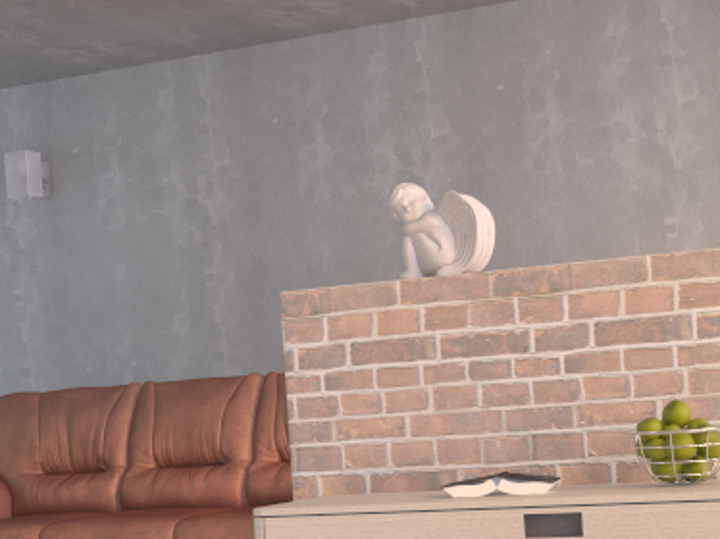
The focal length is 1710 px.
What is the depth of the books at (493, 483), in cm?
322.6
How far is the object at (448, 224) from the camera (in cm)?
365.9
